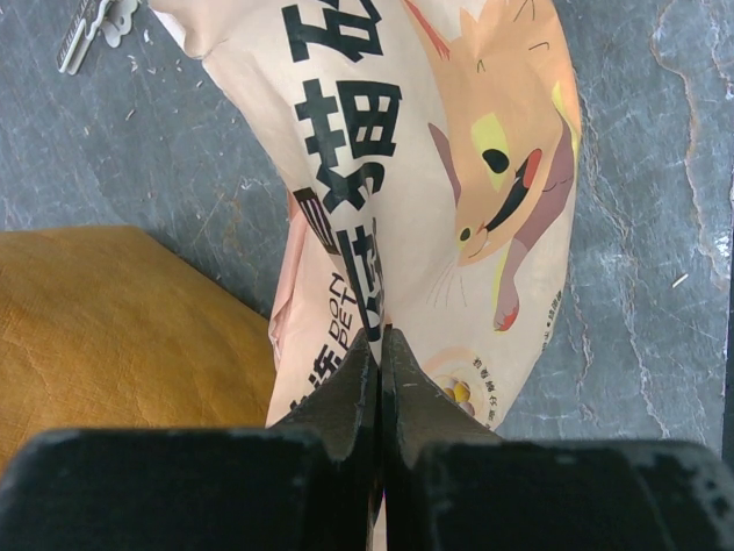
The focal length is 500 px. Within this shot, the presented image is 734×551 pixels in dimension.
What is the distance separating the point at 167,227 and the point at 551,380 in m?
0.307

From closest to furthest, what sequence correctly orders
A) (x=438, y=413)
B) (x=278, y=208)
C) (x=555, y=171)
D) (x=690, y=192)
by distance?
1. (x=438, y=413)
2. (x=555, y=171)
3. (x=690, y=192)
4. (x=278, y=208)

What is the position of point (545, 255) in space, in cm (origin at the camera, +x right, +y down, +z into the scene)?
(6.9, -0.8, 19.1)

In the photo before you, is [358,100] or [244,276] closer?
[358,100]

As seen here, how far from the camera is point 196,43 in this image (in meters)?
0.113

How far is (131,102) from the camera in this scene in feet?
1.268

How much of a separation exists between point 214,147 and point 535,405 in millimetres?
274

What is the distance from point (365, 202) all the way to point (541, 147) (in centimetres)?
8.9

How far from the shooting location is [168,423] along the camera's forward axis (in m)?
0.221

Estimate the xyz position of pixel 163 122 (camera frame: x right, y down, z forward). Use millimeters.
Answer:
(-150, -113, 375)

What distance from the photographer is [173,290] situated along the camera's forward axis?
287 mm

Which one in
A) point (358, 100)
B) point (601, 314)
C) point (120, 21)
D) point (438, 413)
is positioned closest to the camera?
point (438, 413)

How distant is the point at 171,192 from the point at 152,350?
0.192m

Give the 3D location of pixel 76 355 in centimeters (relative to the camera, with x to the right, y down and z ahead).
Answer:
(-11.8, 3.2, 20.8)

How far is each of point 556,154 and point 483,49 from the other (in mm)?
47

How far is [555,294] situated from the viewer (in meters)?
0.200

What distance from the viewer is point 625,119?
9.00 inches

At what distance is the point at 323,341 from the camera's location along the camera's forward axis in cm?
17.6

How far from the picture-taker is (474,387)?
17.6cm

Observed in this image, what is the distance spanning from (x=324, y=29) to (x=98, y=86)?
373 mm

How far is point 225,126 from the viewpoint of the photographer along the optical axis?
347 mm

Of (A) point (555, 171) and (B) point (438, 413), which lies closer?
(B) point (438, 413)

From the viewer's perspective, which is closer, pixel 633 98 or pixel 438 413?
pixel 438 413
